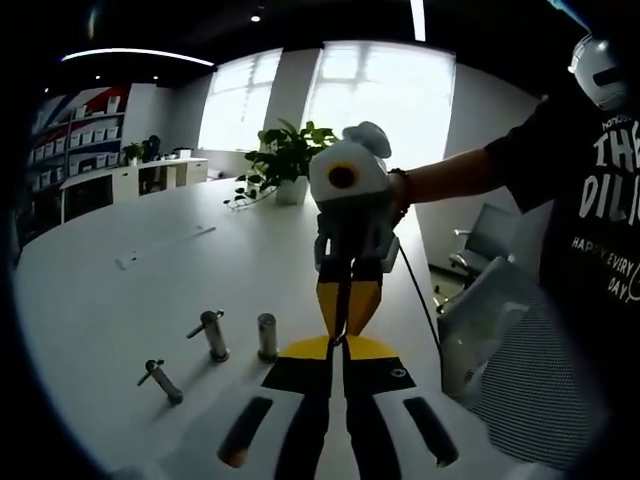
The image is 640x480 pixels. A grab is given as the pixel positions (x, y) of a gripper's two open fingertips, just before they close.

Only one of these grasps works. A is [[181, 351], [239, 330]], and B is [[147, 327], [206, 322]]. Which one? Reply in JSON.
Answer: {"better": "A", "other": "finger_hits_object"}

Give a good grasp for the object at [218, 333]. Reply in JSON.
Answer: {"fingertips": [[193, 328], [233, 348]]}

